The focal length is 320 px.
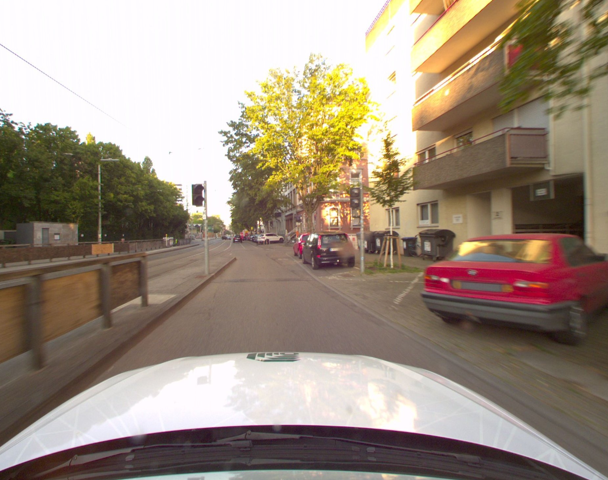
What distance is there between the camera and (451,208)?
1545cm

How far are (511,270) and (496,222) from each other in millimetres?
10103

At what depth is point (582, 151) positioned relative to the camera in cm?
1006

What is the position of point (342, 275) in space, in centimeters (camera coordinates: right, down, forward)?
(127, 121, 1133)

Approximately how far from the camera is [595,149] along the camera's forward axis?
32.0 ft

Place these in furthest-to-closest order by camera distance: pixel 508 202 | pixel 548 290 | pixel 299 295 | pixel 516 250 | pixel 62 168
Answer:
pixel 62 168
pixel 508 202
pixel 299 295
pixel 516 250
pixel 548 290

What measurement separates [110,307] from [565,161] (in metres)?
12.7

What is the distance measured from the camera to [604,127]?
9.50 metres

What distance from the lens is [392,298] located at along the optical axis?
7.37m

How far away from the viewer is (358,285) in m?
9.25

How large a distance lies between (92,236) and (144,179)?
1238 centimetres

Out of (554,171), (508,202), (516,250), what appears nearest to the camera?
(516,250)

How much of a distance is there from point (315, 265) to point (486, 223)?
300 inches

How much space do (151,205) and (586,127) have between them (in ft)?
158

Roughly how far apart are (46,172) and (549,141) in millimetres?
41496

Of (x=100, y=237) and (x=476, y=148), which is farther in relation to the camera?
(x=100, y=237)

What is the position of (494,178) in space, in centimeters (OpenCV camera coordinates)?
(716, -233, 1303)

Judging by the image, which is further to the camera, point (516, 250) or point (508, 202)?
point (508, 202)

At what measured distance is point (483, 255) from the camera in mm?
4757

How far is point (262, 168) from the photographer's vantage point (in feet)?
68.6

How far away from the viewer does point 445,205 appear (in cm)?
1582

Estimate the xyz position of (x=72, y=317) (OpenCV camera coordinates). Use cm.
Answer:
(-294, 98, 374)

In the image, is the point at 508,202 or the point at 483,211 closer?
the point at 508,202
